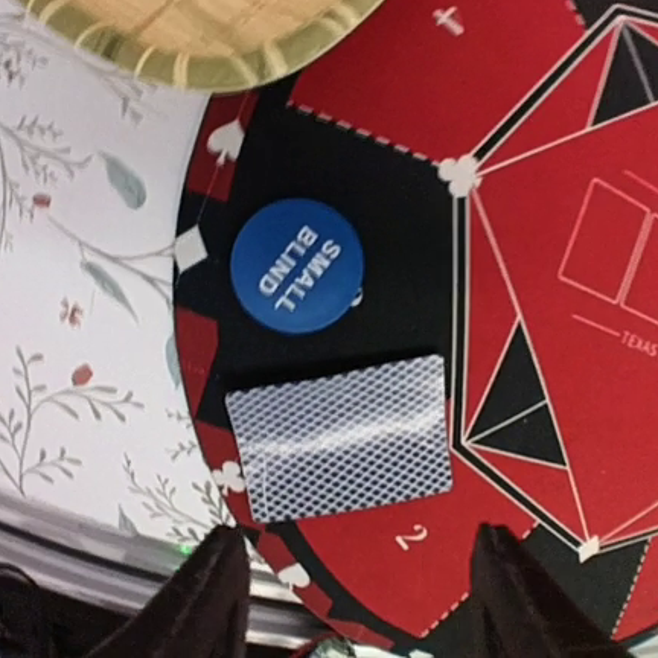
For the fingers to point right at the blue disc seen at column 296, row 258, the wrist-cam view says move up.
Measured left/right from the fingertips, the blue disc seen at column 296, row 258 sits 2 cm to the left.
To be level with the blue disc seen at column 296, row 258, the gripper must still advance 11 cm.
